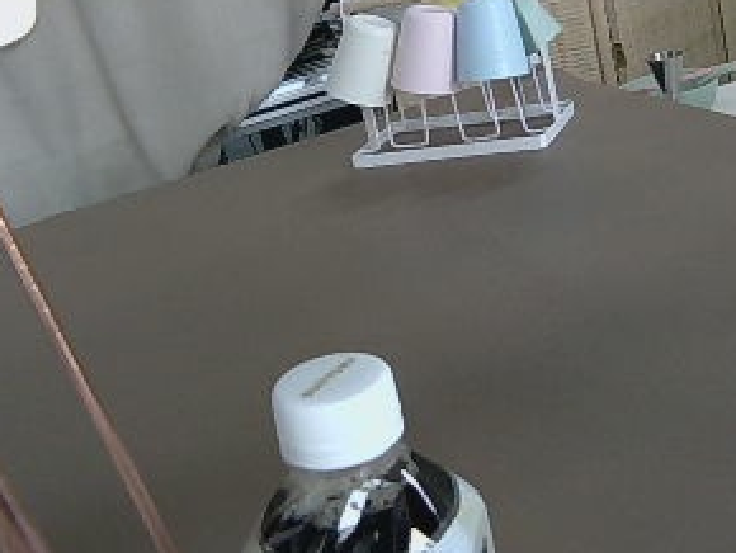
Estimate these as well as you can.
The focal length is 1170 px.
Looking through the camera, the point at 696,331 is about 74.0 cm away.
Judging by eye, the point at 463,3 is 118.4 cm from the camera.
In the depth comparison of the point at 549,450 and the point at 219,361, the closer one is the point at 549,450.
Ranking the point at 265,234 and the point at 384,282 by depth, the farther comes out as the point at 265,234.
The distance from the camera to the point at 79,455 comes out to 79.6 cm.
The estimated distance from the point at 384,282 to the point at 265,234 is 23.6 cm.
